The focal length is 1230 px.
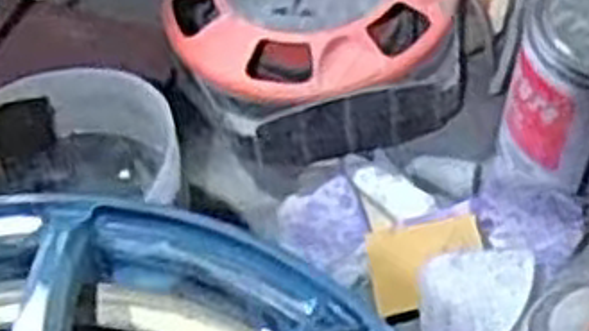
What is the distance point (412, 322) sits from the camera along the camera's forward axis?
0.769 m

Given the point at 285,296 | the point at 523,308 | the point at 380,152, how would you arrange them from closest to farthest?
1. the point at 285,296
2. the point at 523,308
3. the point at 380,152

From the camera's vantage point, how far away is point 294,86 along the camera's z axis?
2.621 feet

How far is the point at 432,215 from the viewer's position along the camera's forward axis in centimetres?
79.8

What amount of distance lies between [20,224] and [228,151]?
26.4 cm

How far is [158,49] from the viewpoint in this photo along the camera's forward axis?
34.61 inches

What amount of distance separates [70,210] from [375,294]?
25.0 cm

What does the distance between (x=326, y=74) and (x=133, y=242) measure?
0.824 feet

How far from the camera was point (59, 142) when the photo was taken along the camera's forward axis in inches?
32.68

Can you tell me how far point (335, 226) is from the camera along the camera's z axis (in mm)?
811

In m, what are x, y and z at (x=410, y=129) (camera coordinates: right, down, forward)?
(0.080, -0.025, 0.841)

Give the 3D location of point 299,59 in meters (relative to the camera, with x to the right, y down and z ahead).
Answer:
(0.004, -0.070, 0.813)

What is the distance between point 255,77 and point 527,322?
239 millimetres

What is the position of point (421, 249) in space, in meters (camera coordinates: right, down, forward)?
(0.082, 0.054, 0.789)

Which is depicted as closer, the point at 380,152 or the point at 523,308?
the point at 523,308

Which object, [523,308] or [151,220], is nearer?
[151,220]

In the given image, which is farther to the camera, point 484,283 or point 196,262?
point 484,283

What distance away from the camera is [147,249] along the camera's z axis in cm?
58.8

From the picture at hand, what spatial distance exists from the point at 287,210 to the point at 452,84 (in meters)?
0.138

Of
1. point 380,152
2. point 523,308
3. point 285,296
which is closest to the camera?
point 285,296

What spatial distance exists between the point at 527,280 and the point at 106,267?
0.979ft

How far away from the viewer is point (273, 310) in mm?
563

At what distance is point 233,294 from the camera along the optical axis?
575mm
